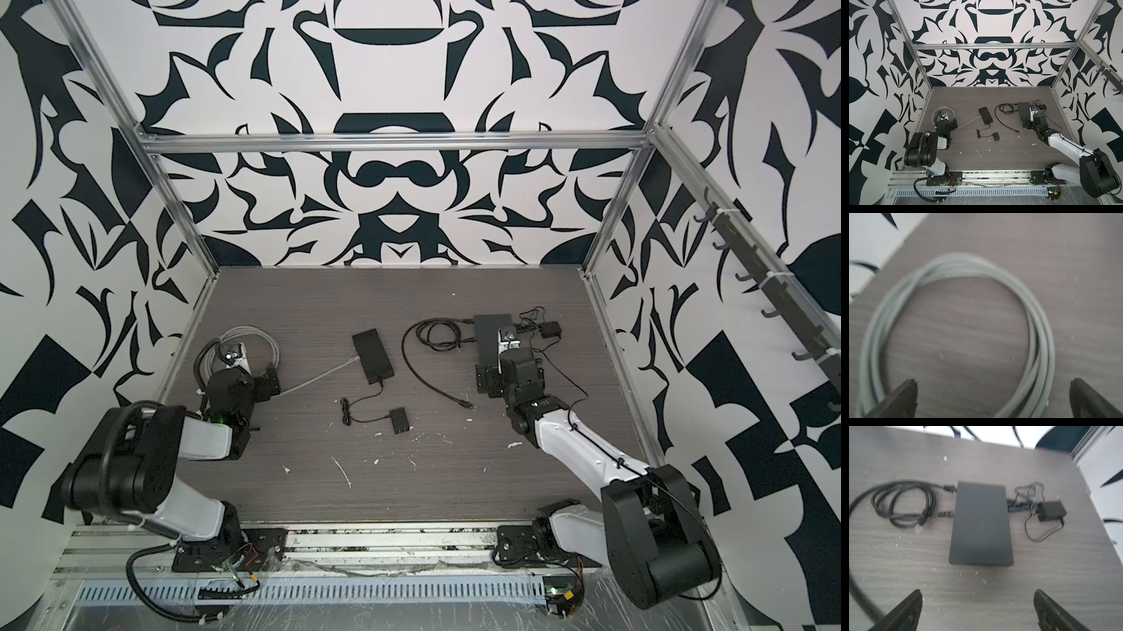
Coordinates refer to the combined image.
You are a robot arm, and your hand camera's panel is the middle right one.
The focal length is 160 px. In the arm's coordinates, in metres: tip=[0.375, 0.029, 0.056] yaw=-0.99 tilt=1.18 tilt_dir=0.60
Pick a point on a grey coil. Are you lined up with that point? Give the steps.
Grey coil: at (955, 349)
Where the gripper would land if lowered straight down: (992, 406)
Offset right in the image ≈ -0.036 m
Offset up in the image ≈ 0.047 m
Image right, in the arm's axes = (cos(yaw), sin(yaw)) = (cos(-0.99), sin(-0.99)) = (0.549, -0.836)
Image up, in the arm's axes = (-sin(yaw), cos(yaw)) = (0.836, 0.549)
Move = offset right · image right + offset up · image up = -0.036 · (0.549, -0.836) + 0.047 · (0.836, 0.549) = (0.020, 0.056) m
New position = tip + move = (0.375, 0.029) + (0.020, 0.056) = (0.395, 0.085) m
Distance to move = √(0.020² + 0.056²) = 0.059 m
Lined up (within 0.02 m)? 0.059 ≥ 0.02, so no
